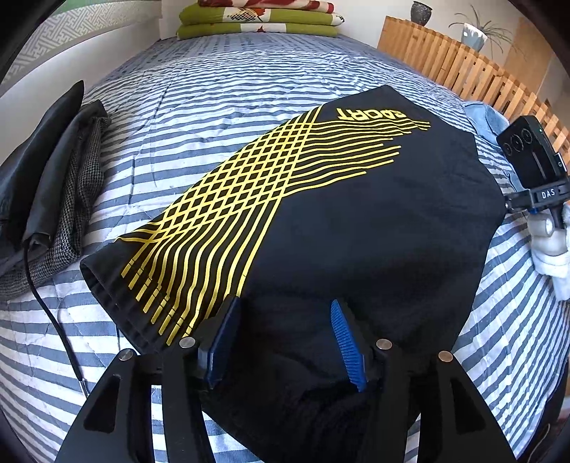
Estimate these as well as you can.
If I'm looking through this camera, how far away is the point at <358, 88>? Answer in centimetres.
About 31.6 centimetres.
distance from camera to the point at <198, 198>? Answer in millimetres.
159 millimetres.
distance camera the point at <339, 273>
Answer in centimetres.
Somewhere near 14.3 centimetres.
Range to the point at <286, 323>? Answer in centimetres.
Looks like 13.0 centimetres.
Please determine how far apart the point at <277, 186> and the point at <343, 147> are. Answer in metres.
About 0.090 metres, straight-line.
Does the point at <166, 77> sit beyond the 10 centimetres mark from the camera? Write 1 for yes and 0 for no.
1
